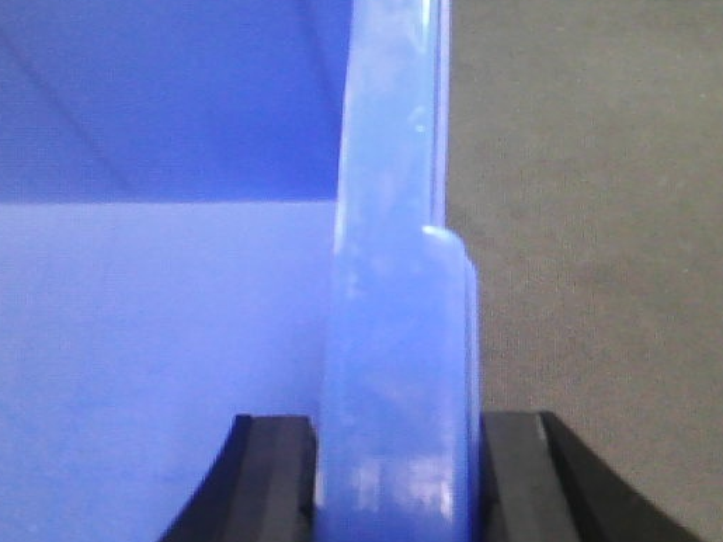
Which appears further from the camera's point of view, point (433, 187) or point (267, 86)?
point (267, 86)

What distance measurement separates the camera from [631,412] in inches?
20.75

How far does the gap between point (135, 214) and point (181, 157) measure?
0.048 m

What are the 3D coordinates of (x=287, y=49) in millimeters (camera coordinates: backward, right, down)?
(-250, -26, -79)

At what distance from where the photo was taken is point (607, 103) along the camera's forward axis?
0.752 m

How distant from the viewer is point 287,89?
26.4 centimetres

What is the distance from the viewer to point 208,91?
0.268 meters

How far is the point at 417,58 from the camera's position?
0.122 metres

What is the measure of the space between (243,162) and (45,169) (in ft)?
0.292

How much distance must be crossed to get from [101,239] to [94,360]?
59 mm

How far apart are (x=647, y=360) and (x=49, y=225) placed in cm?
44.5

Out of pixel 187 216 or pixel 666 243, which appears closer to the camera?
pixel 187 216

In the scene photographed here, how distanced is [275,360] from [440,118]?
0.194 metres

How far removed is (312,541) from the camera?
9.2cm

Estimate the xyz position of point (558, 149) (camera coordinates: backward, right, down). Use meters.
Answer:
(-0.712, 0.203, -0.126)

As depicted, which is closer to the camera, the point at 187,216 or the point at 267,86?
the point at 267,86

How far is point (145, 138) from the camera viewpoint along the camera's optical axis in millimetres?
292

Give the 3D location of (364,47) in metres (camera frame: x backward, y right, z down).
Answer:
(-0.124, 0.001, -0.040)

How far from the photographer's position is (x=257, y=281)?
1.018ft

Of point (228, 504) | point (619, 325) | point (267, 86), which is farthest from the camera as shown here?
point (619, 325)

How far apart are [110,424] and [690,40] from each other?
0.786 metres

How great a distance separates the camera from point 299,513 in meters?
0.089

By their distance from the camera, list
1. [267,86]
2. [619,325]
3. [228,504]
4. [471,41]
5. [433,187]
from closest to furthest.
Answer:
1. [228,504]
2. [433,187]
3. [267,86]
4. [619,325]
5. [471,41]
